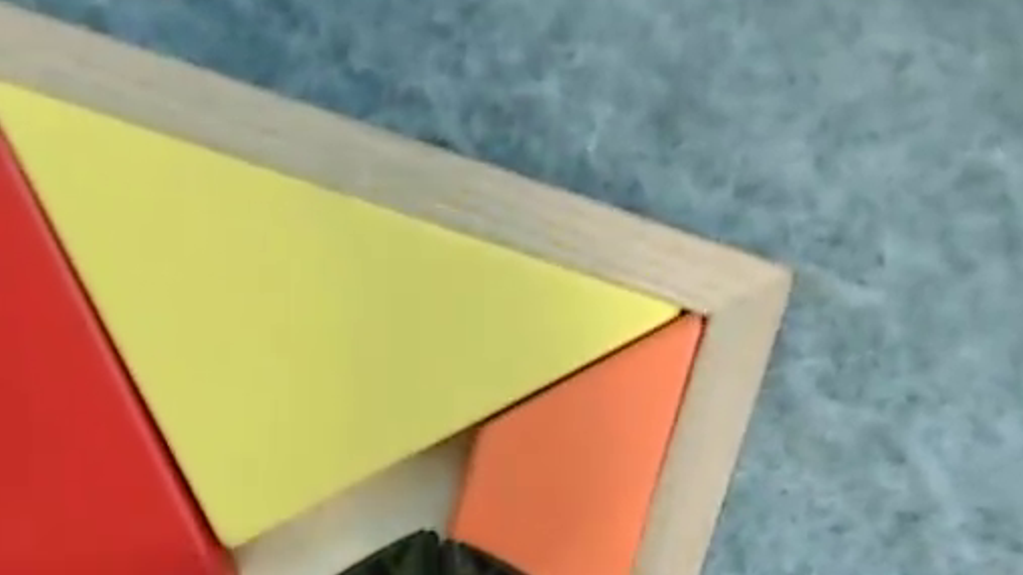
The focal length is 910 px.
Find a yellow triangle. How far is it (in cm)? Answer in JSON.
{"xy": [305, 319], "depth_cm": 11.2}
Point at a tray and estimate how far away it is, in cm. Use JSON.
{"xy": [737, 337], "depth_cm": 11.4}
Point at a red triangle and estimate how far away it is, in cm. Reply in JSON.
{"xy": [3, 452], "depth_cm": 11.2}
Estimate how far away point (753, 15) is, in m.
0.119
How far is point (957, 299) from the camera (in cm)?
12.2
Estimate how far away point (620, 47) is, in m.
0.118
